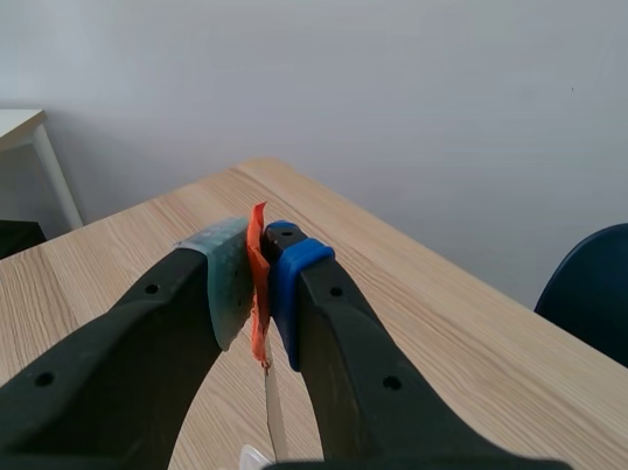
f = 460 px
Input: Who is nearer to the camera, the surface at <173, 133> or the surface at <209, 325>?
Output: The surface at <209, 325> is closest.
Input: the depth at the surface at <602, 173> in centimeters?
Output: Somewhere near 92.6 centimetres.
Input: Depth reading at the surface at <378, 23> in centimeters?
Output: Around 84.5 centimetres.
Input: Say the depth of the surface at <591, 126>. (Unit: centimeters)
Output: It's 87.7 centimetres away.
Input: The surface at <606, 352> or the surface at <72, 1>, farther from camera?
Output: The surface at <72, 1>, by depth.
Input: how far apart the surface at <209, 325> and the surface at <602, 173>
(Unit: centimeters)
Output: I get 103.2 centimetres.
